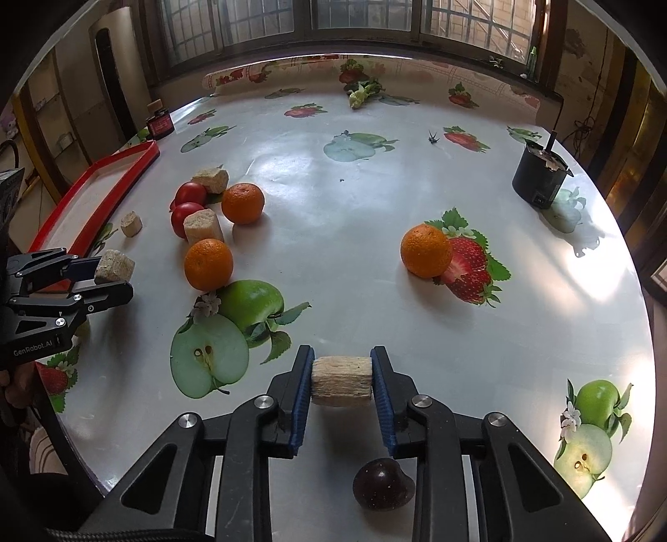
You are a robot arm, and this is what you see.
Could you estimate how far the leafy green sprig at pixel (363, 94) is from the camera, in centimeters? 35.9cm
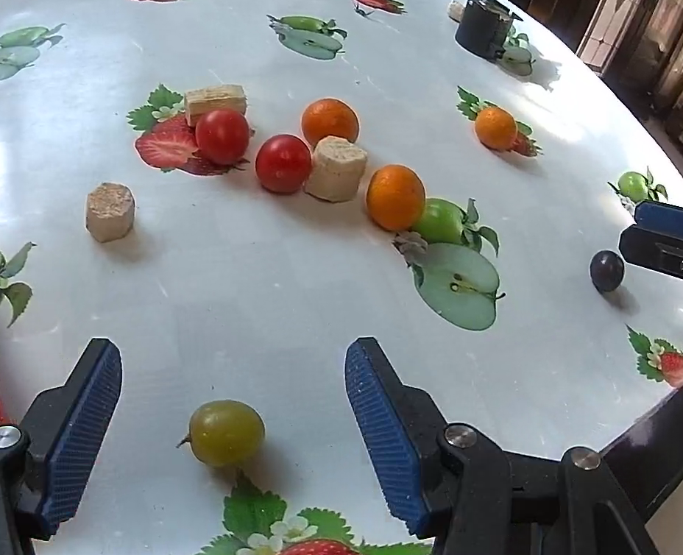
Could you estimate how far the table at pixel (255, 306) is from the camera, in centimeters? 20.5cm
